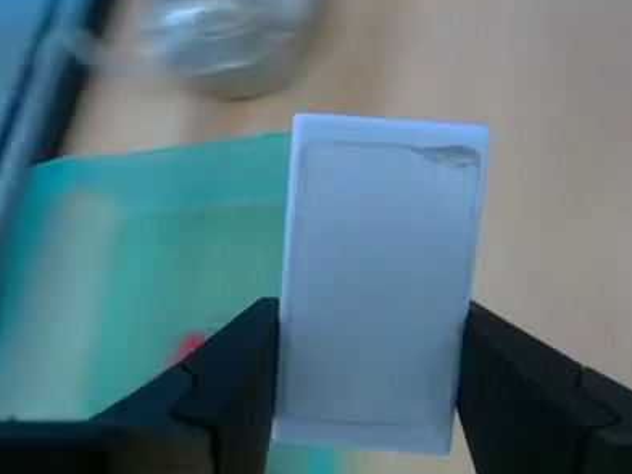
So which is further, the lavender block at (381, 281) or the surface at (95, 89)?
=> The surface at (95, 89)
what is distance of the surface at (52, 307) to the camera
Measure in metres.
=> Approx. 0.311 metres
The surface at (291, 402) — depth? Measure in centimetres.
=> Approx. 9.6 centimetres
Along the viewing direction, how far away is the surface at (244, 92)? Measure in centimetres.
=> Approx. 34.2 centimetres
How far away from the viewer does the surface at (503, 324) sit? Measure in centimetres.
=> Approx. 9.2 centimetres
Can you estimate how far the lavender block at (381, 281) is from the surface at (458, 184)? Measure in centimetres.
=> Approx. 2.2 centimetres
